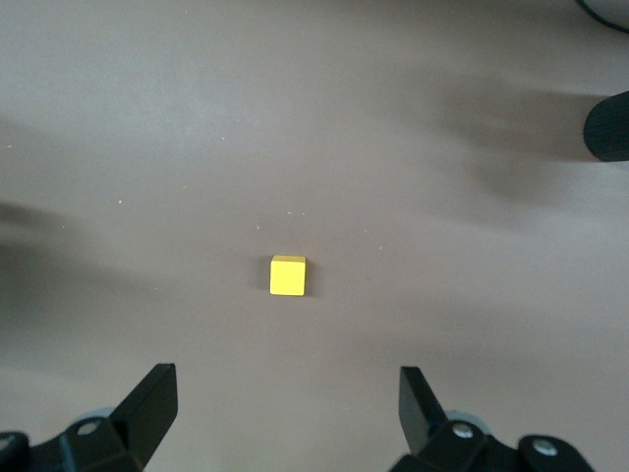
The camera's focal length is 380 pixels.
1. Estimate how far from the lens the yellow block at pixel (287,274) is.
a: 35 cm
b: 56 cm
b
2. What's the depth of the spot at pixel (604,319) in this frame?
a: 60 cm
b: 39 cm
a
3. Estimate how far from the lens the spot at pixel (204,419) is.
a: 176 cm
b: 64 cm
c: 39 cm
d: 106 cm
b
